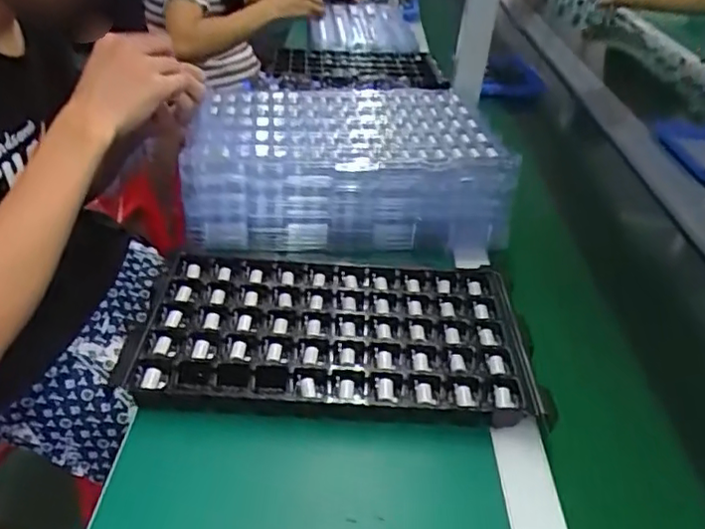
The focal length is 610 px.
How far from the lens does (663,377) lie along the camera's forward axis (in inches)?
54.95

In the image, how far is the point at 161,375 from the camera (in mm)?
513

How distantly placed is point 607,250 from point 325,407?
1232mm

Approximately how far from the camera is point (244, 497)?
17.54 inches

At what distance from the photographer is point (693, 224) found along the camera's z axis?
1526mm

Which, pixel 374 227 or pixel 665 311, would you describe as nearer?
pixel 374 227

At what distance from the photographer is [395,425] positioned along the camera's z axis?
50.8 cm

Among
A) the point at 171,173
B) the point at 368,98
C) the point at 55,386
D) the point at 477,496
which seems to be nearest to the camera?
the point at 477,496

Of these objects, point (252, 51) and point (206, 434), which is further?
point (252, 51)

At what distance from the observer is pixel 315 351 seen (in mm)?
542

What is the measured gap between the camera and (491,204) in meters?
0.680

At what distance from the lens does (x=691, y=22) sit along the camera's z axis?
166.9 centimetres

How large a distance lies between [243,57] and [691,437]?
1320 mm

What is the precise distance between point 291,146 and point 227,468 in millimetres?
358

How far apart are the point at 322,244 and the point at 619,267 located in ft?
3.476

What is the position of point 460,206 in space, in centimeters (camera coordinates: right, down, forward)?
(12.2, -6.5, 68.4)

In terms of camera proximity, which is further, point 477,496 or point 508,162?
point 508,162

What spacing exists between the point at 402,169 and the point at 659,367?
41.29 inches

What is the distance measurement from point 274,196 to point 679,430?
1158 mm

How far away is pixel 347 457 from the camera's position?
0.479 meters

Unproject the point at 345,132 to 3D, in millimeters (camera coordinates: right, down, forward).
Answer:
(-8, -151, 700)

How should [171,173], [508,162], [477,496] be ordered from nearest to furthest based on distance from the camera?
[477,496]
[508,162]
[171,173]

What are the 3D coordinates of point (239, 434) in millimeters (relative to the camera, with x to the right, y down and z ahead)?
(-91, 137, 491)
